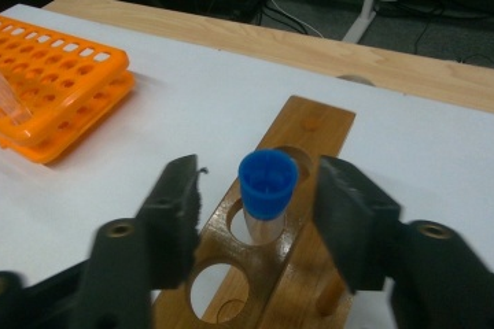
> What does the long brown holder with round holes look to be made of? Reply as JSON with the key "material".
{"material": "wood"}
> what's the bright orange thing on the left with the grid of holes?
a test tube rack
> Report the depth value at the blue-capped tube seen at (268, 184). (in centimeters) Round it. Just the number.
9
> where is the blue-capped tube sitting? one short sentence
It is in a hole of the long brown holder, between the gripper fingers.
